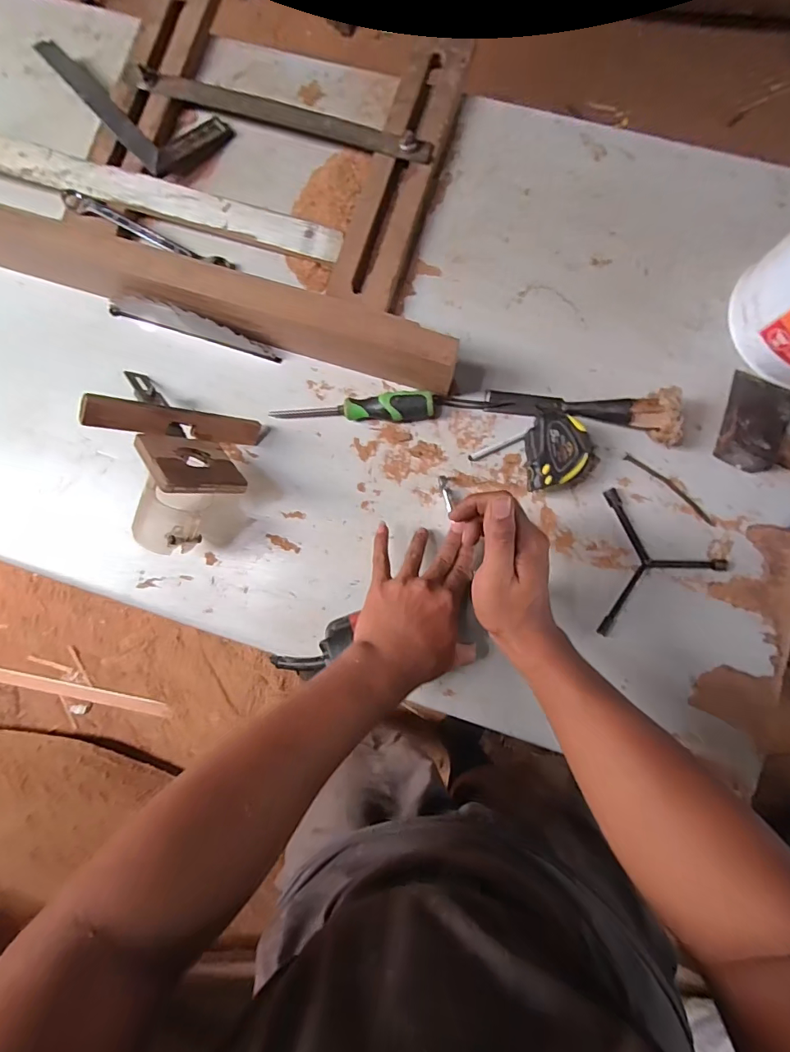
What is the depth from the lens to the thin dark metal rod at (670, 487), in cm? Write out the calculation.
Edge pixels: (626, 453), (715, 523)
Actual size across the line of sight ≈ 13.0 cm
Size in pixels = √((715 - 626)² + (523 - 453)²) = 113 px
Focal length ≈ 460 px
Distance = focal length · actual size / size in pixels = 460 · 13.0 / 113 = 52.9 cm
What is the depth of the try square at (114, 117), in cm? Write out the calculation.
Edge pixels: (33, 46), (233, 137)
Actual size across the line of sight ≈ 27.7 cm
Size in pixels = √((233 - 33)² + (137 - 46)²) = 220 px
Distance = focal length · actual size / size in pixels = 460 · 27.7 / 220 = 57.9 cm
